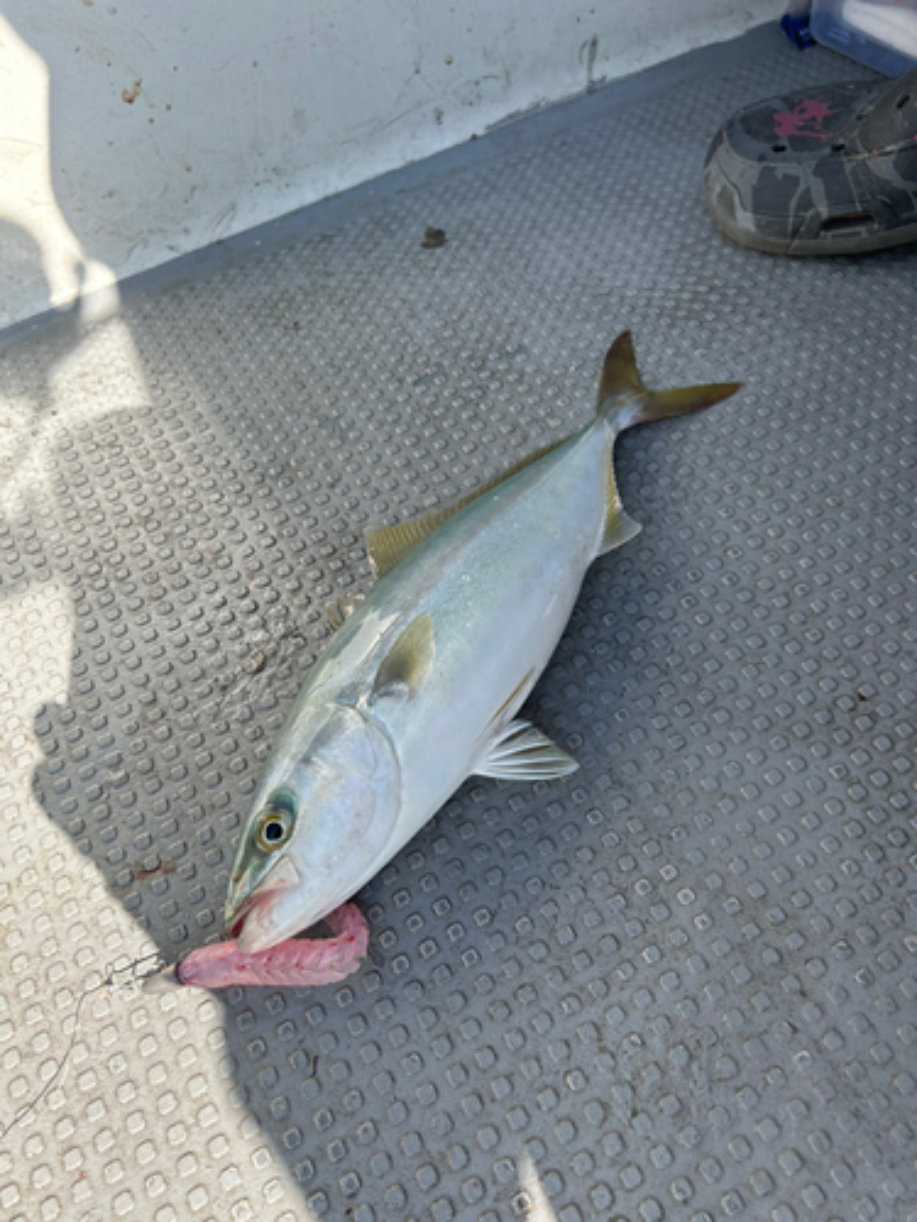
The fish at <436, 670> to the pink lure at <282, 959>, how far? 18.0 centimeters
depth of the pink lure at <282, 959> 63.3 centimeters
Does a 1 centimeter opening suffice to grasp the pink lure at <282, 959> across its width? No
